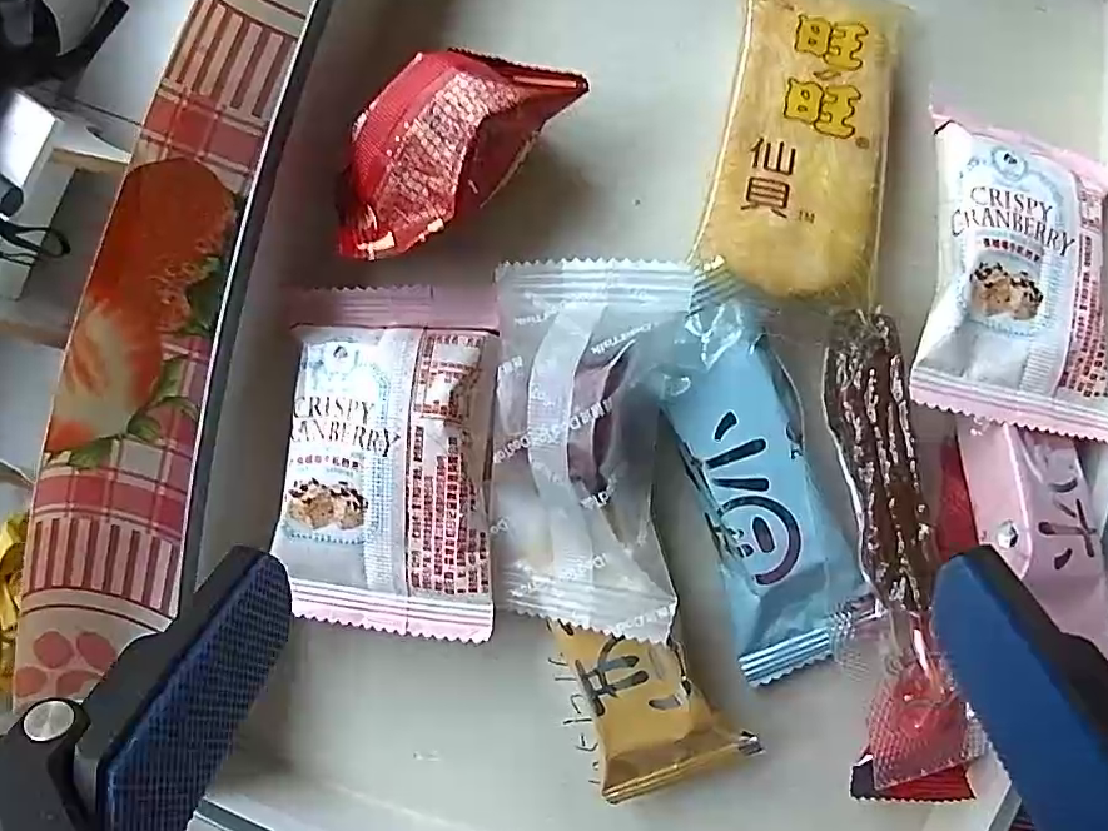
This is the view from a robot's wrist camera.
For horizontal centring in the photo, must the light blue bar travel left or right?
left
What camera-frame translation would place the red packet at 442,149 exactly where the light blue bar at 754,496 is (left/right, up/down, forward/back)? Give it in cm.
right: 6.6 centimetres; down: 7.3 centimetres; forward: 0.5 centimetres
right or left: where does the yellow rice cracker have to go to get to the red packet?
left
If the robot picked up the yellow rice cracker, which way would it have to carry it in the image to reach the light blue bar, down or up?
down
